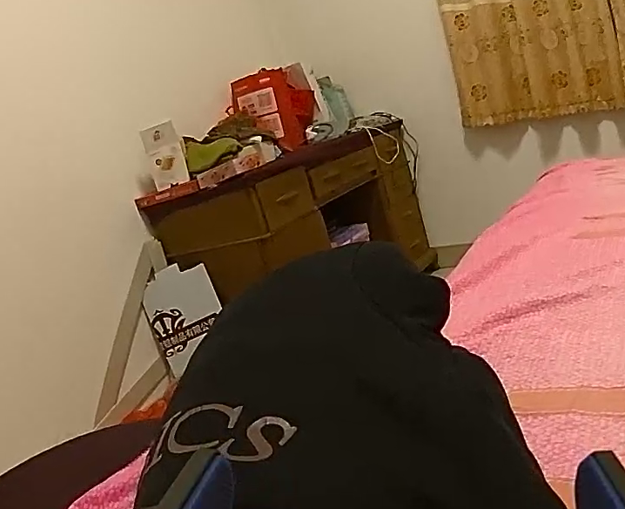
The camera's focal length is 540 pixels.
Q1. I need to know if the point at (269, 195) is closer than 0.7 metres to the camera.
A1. no

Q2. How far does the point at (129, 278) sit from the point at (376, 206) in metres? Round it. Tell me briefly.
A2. Close to 1.1 metres.

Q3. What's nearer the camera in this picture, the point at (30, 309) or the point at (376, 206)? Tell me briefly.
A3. The point at (30, 309) is closer to the camera.

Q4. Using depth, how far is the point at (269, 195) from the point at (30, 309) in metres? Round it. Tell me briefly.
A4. Approximately 0.9 metres.

